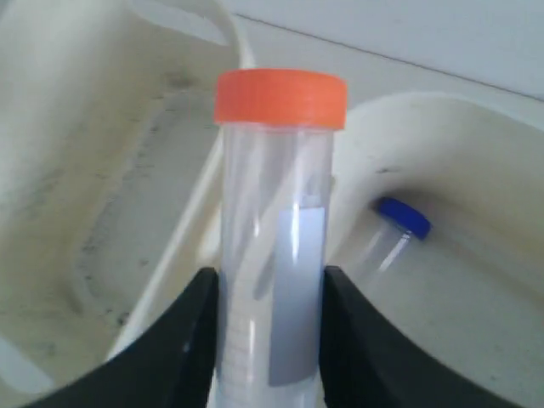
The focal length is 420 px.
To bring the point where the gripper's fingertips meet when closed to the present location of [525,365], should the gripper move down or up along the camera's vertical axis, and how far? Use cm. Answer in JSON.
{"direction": "down", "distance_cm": 7.4}

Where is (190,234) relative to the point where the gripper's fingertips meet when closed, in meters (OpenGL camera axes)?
(-0.038, 0.008, -0.083)

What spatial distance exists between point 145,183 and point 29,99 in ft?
0.358

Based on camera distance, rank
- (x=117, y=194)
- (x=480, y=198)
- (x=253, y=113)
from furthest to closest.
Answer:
(x=117, y=194) > (x=480, y=198) > (x=253, y=113)

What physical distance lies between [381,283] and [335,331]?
0.671 feet

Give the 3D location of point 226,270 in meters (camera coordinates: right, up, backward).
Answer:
(-0.010, -0.020, -0.098)

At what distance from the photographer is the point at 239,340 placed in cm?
8.0

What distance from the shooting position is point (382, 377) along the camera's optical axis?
0.066m

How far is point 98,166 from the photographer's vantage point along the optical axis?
36.5cm

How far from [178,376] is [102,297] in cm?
31.8

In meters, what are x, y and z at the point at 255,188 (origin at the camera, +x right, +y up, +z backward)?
(-0.003, -0.001, -0.093)

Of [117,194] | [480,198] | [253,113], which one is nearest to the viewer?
[253,113]

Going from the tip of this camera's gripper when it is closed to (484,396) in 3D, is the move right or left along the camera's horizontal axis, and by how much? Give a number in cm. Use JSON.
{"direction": "right", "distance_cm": 3.2}

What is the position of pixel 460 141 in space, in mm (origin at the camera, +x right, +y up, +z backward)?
(97, 22, -215)

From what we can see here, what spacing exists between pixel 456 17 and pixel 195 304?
307 mm

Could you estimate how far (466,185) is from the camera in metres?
0.250

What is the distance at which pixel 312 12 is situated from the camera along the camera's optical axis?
34.5 cm

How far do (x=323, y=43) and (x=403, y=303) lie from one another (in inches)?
8.22

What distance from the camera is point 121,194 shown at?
14.59 inches

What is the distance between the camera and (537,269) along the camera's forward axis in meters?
0.256

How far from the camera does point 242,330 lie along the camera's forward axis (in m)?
0.083

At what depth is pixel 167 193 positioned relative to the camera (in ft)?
1.171

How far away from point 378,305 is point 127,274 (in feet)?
0.665

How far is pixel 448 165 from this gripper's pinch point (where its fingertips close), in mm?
163

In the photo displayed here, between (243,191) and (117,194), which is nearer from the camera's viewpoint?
(243,191)

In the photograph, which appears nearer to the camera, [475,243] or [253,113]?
[253,113]

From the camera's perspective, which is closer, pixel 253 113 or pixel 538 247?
pixel 253 113
